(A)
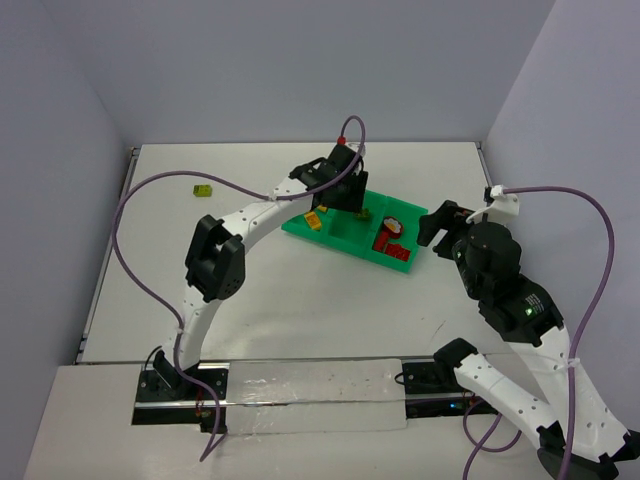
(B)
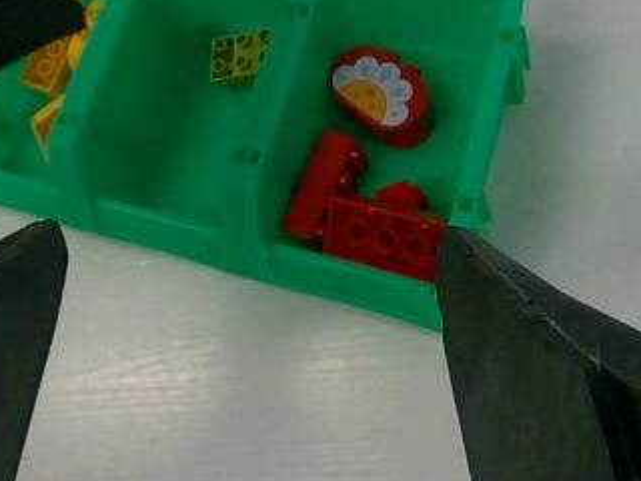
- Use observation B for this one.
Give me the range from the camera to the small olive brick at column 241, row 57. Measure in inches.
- 19.3 inches
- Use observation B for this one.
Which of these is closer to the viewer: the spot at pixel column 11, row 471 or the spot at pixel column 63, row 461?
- The spot at pixel column 11, row 471
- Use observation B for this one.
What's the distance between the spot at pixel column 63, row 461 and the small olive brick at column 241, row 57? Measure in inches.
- 10.7 inches
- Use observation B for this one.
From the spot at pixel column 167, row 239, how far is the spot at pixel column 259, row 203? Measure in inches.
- 3.0 inches
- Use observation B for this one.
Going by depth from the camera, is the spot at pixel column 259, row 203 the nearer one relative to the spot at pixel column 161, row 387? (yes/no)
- Yes
